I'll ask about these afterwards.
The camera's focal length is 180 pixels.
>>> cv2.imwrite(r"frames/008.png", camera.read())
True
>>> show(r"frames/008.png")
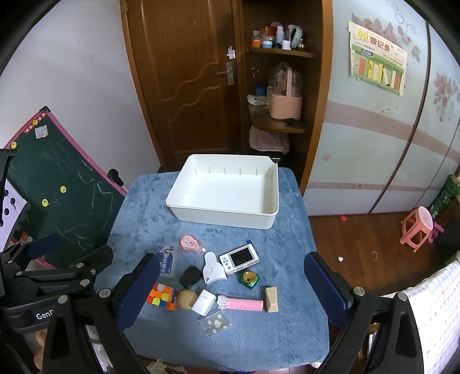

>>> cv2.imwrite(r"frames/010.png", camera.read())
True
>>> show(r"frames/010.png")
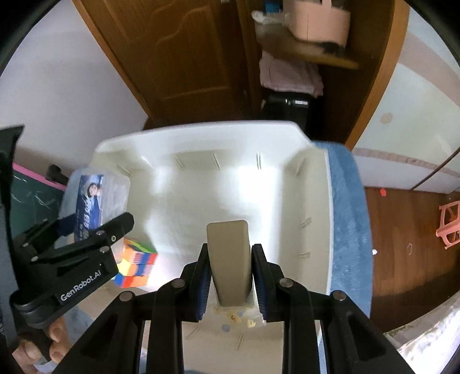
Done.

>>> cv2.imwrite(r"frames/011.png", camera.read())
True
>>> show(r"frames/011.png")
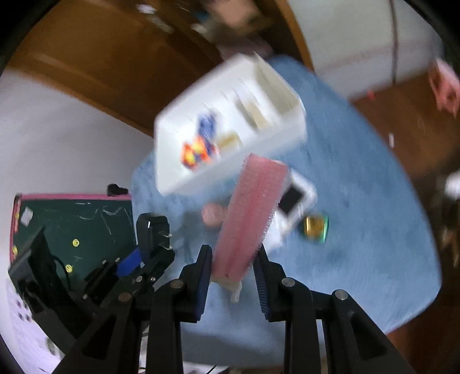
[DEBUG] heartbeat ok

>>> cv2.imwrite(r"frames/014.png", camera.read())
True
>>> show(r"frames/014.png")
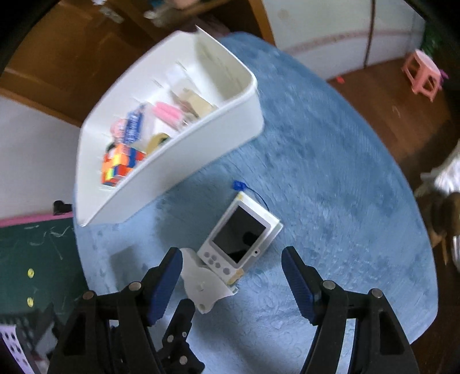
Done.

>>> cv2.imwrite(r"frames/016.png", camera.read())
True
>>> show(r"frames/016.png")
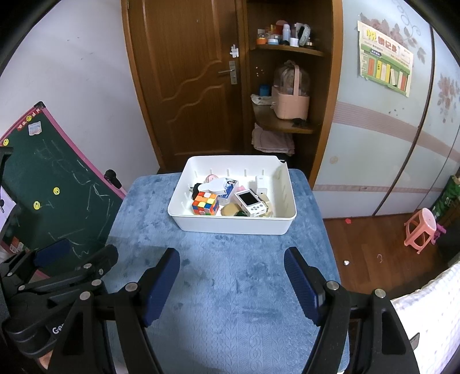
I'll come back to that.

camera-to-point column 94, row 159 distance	75.4 centimetres.
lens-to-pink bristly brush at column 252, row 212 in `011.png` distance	10.3 centimetres.
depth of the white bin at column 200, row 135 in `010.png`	18.3 centimetres.
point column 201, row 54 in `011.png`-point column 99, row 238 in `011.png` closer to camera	Point column 99, row 238 in `011.png`.
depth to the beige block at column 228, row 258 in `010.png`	9.7 centimetres.
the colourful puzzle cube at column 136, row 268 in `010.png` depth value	18.1 centimetres.
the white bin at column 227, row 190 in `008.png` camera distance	59.1 centimetres.
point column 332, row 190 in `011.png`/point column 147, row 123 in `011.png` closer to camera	Point column 332, row 190 in `011.png`.
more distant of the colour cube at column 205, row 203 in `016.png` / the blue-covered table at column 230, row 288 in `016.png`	The colour cube.
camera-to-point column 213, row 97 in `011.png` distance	38.6 centimetres.
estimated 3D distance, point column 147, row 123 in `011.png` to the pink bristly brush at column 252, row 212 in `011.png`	153.2 centimetres.
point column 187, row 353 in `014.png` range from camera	9.3 centimetres.
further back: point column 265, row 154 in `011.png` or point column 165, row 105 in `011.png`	Point column 165, row 105 in `011.png`.
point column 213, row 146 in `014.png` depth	17.8 centimetres.
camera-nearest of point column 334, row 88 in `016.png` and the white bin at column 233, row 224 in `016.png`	The white bin at column 233, row 224 in `016.png`.
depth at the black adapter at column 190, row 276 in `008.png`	38.7 centimetres.
